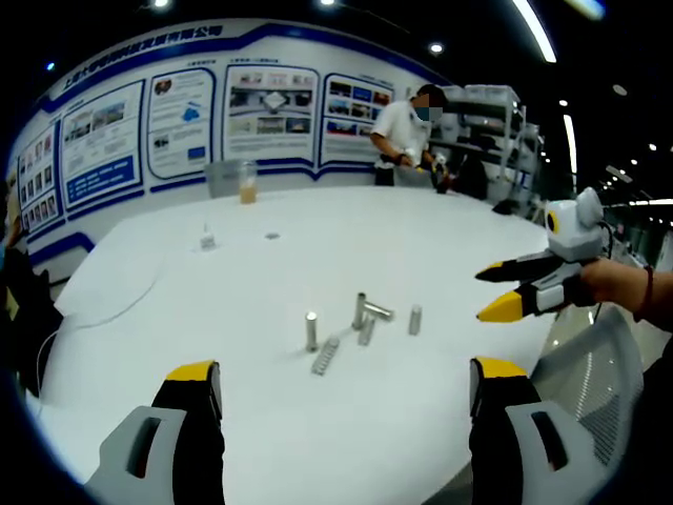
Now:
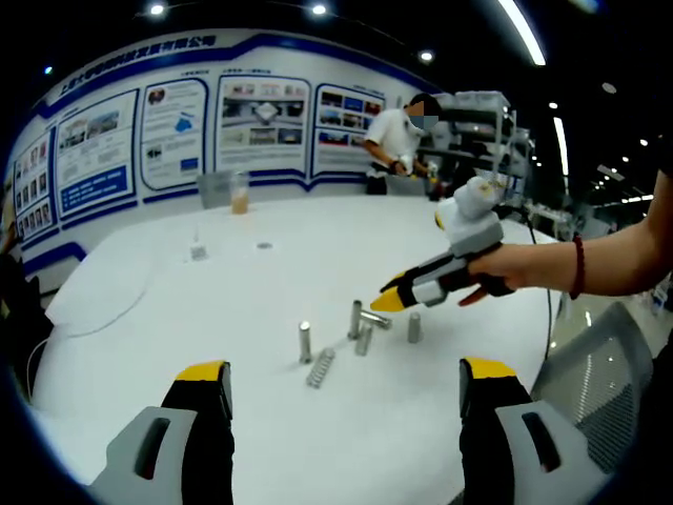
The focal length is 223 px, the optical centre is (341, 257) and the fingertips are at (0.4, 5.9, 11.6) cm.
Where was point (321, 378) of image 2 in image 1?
[325, 365]
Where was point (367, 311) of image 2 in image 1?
[371, 303]
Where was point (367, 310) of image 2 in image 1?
[371, 302]
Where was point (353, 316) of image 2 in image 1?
[357, 307]
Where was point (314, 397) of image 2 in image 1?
[318, 384]
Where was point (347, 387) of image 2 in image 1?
[350, 375]
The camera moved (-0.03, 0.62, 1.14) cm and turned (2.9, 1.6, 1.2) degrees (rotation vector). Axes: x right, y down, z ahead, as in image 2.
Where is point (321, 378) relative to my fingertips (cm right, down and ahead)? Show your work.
In image 1: (325, 365)
Lens distortion: too large to triangulate
Depth by eye ≈ 22.4 cm
Right of the camera ≈ -2.3 cm
Down from the camera ≈ 13.5 cm
From the fingertips = (right, down, depth) - fingertips = (-2.3, 13.5, 22.4) - (0.4, 5.9, 11.6) = (-2.7, 7.6, 10.8) cm
Between the fingers? no
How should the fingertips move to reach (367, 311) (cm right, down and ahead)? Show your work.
In image 1: (371, 303)
Lens distortion: small
Without the rotation = (371, 303) rotated by (-2.9, -1.6, -1.2) degrees = (366, 314)
Disparity in y = 314 - 311 = 3 px, too small to triangulate
Depth by eye ≈ 32.7 cm
Right of the camera ≈ 3.9 cm
Down from the camera ≈ 8.1 cm
From the fingertips = (right, down, depth) - fingertips = (3.9, 8.1, 32.7) - (0.4, 5.9, 11.6) = (3.5, 2.2, 21.1) cm
Between the fingers? no
